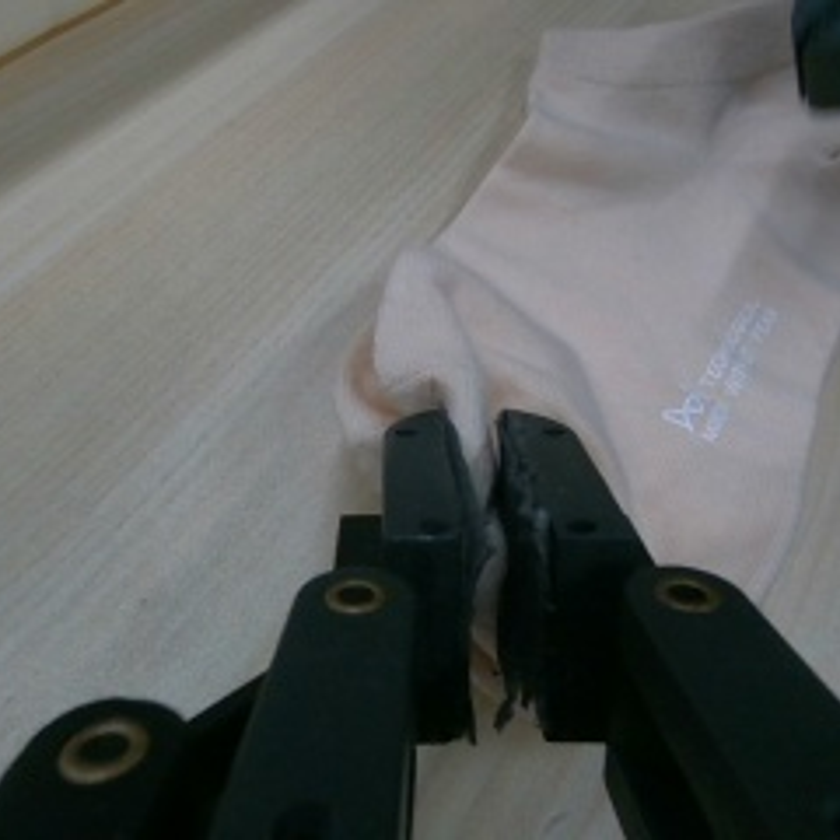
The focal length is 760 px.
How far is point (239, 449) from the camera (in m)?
0.14
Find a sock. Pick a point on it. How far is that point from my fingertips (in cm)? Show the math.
Where the fingertips would meet: at (478, 470), depth ≈ 11.4 cm
Sock: at (628, 295), depth ≈ 15.5 cm
Ahead = object depth - fingertip depth = 15.5 - 11.4 = 4.1 cm
Right of the fingertips ≈ 3.4 cm
Down from the fingertips ≈ -3.3 cm
Total distance = √(ahead² + right² + down²) = √(4.1² + 3.4² + (-3.3)²) = 6.3 cm
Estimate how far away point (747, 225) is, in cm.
17.1
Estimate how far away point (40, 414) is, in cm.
13.4
